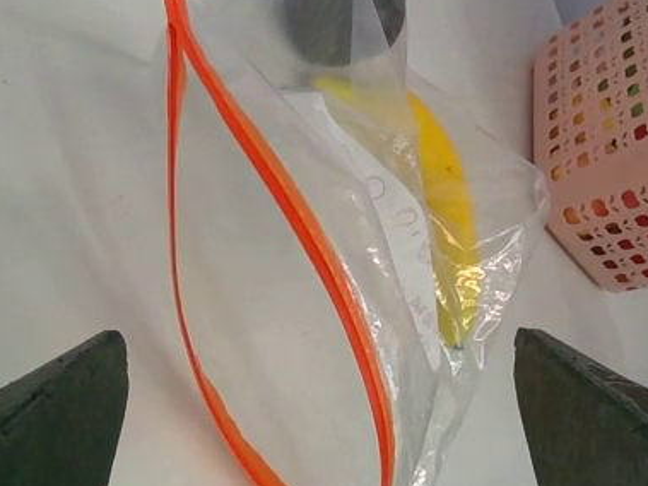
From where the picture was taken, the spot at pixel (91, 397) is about 12.5 cm away.
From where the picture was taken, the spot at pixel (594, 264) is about 55.0 cm away.
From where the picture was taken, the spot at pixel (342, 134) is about 25.3 cm away.
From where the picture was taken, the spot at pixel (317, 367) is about 29.8 cm away.
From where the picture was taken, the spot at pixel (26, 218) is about 22.2 cm away.
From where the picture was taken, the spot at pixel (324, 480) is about 27.9 cm away.
